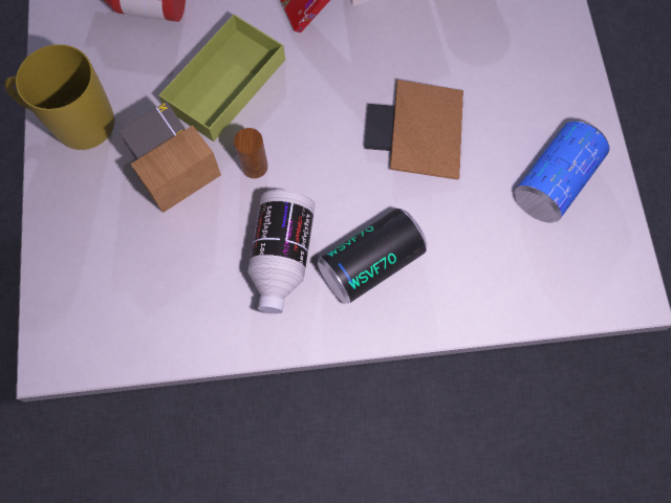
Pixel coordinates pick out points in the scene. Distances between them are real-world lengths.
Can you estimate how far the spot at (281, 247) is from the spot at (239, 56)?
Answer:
about 323 millimeters
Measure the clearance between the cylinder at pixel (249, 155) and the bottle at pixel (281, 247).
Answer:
about 45 millimeters
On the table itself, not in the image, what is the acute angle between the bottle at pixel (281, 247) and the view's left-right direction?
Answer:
about 83 deg
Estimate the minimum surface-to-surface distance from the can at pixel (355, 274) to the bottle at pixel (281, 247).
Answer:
about 14 millimeters
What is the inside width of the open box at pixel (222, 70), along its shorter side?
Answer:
about 83 millimeters
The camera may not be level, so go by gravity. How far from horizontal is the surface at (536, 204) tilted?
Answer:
about 90 deg
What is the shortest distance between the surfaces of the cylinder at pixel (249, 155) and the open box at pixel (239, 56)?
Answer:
about 49 millimeters
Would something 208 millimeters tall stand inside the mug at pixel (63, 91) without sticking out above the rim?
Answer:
nope
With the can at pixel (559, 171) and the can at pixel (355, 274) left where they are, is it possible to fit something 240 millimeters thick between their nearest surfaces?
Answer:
nope
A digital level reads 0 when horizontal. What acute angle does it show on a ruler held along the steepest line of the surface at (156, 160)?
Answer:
about 0 deg
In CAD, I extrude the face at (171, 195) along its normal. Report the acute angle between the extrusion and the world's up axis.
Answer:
about 90 deg
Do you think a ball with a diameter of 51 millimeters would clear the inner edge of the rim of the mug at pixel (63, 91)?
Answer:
yep
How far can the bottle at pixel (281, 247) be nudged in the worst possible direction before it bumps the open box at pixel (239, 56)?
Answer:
about 120 millimeters
